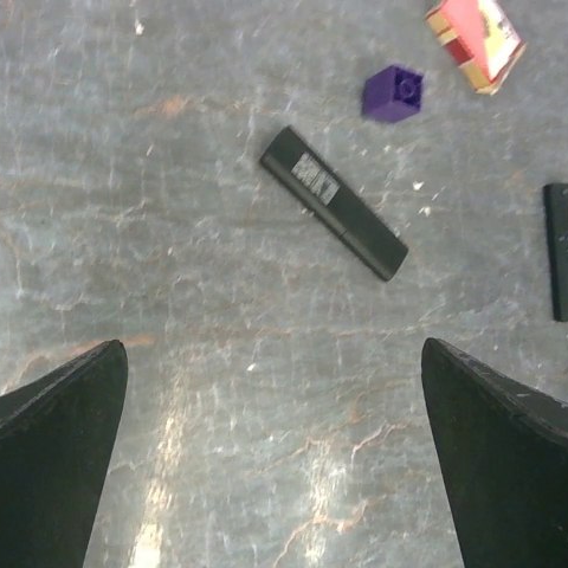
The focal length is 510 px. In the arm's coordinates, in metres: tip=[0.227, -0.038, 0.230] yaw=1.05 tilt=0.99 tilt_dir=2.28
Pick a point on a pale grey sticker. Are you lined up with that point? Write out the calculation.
Pale grey sticker: at (317, 180)
Going straight down, the gripper lands at: (127, 321)
Error right in the image ~ 0.145 m
Error up in the image ~ 0.109 m
Image right, in the arm's axes = (cos(yaw), sin(yaw)) = (cos(1.05), sin(1.05)) = (0.498, 0.867)
Image up, in the arm's axes = (-sin(yaw), cos(yaw)) = (-0.867, 0.498)
Move = error right * image right + error up * image up = 0.145 * (0.498, 0.867) + 0.109 * (-0.867, 0.498) = (-0.022, 0.180) m
Goal = tip + move = (0.227, -0.038) + (-0.022, 0.180) = (0.205, 0.142) m
Length of the move = sqrt((-0.022)**2 + 0.180**2) = 0.181 m
Lined up (within 0.02 m)? 0.181 >= 0.02, so no
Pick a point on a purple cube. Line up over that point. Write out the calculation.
Purple cube: at (391, 101)
Going straight down, the gripper lands at: (127, 321)
Error right in the image ~ 0.195 m
Error up in the image ~ 0.171 m
Image right, in the arm's axes = (cos(yaw), sin(yaw)) = (cos(1.05), sin(1.05)) = (0.498, 0.867)
Image up, in the arm's axes = (-sin(yaw), cos(yaw)) = (-0.867, 0.498)
Move = error right * image right + error up * image up = 0.195 * (0.498, 0.867) + 0.171 * (-0.867, 0.498) = (-0.051, 0.254) m
Goal = tip + move = (0.227, -0.038) + (-0.051, 0.254) = (0.176, 0.216) m
Length of the move = sqrt((-0.051)**2 + 0.254**2) = 0.259 m
Already lined up (within 0.02 m)? 0.259 >= 0.02, so no
